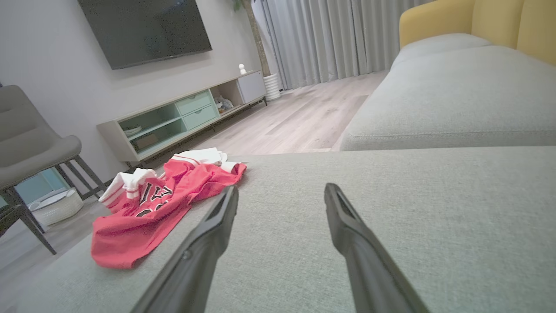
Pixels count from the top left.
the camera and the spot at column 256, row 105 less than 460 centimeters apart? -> yes
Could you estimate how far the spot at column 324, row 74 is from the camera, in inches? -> 135.6 inches
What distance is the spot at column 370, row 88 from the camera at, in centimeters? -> 233.0 centimeters
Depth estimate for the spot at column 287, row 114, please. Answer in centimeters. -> 226.0 centimeters
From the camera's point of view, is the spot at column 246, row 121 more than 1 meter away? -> yes
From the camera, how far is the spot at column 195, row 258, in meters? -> 0.066 meters
